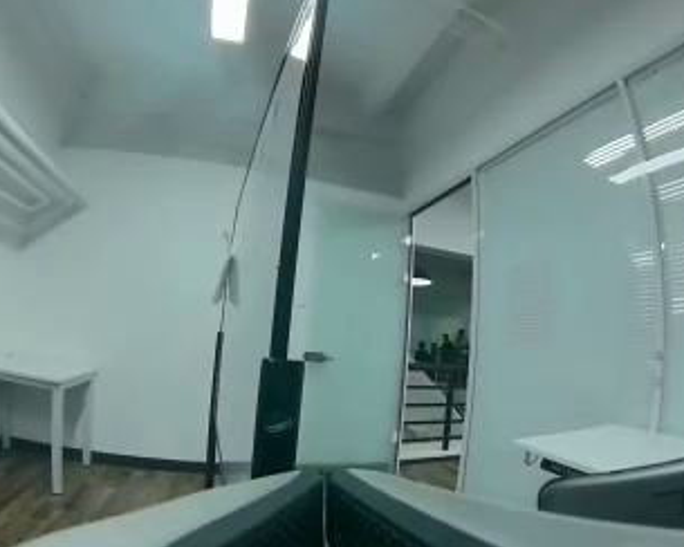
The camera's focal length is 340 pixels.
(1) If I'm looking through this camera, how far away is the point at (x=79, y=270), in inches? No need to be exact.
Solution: 89 in
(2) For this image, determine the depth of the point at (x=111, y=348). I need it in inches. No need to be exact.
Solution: 88 in
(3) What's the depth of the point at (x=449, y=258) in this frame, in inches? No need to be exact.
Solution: 146 in
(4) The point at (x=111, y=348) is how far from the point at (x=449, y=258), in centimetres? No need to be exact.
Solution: 340 cm
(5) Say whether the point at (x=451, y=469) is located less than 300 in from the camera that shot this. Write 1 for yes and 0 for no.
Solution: 1
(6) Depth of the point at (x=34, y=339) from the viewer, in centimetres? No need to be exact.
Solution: 204 cm
